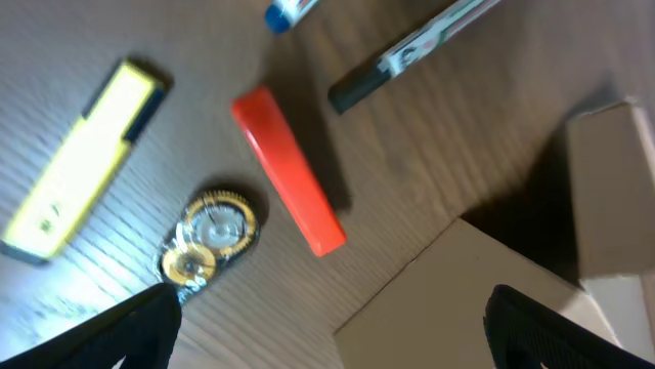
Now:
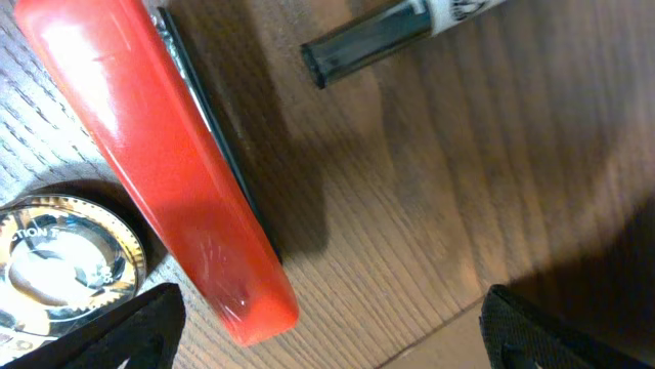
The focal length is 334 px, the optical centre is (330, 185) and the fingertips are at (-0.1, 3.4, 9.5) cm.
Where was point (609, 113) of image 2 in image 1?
[502, 99]
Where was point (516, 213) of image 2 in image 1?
[461, 167]
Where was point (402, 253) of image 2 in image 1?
[397, 202]
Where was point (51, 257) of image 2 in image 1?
[219, 221]
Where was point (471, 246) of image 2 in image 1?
[438, 191]
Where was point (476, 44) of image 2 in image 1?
[418, 76]
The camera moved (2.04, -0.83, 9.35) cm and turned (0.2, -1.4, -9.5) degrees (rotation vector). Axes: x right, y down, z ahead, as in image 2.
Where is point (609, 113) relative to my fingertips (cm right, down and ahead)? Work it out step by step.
In image 1: (502, 99)
Lens distortion: small
Corrected for the turn = (502, 99) rotated by (-0.2, 1.4, 9.5) degrees = (524, 130)
Shift in x = 524 - 609 = -85 px
Pixels from centre = 524 - 330 = 194 px
Depth = (focal length * move right - pixels from centre * move ahead) / shift = (334 * 2.04 - 194 * 9.35) / (-85) = (681.36 - 1813.9) / (-85) = -1132.54 / (-85) = 13.3 cm
Right of the camera: about 11.3 cm
Down from the camera: about -2.9 cm
Offset = (right, down, depth) - fingertips = (11.3, -2.9, 13.3) - (-0.1, 3.4, 9.5) = (11.4, -6.3, 3.8) cm
Would the fingertips close on that exact spot? no
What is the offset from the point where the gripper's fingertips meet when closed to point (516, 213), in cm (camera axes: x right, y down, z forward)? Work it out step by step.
In image 1: (461, 167)
Lens distortion: small
Corrected for the turn = (461, 167) rotated by (-0.2, 1.4, 9.5) degrees = (472, 191)
Shift in x = 472 - 516 = -44 px
Pixels from centre = 472 - 330 = 142 px
Depth = (focal length * move right - pixels from centre * move ahead) / shift = (334 * 2.04 - 142 * 9.35) / (-44) = (681.36 - 1327.7) / (-44) = -646.34 / (-44) = 14.7 cm
Right of the camera = (x - centre x) * depth / focal length = (516 - 330) * 14.7 / 334 = 8.2 cm
Down from the camera = (y - centre y) * depth / focal length = (213 - 185) * 14.7 / 334 = 1.2 cm
Offset = (right, down, depth) - fingertips = (8.2, 1.2, 14.7) - (-0.1, 3.4, 9.5) = (8.3, -2.2, 5.2) cm
Would the fingertips close on that exact spot? no
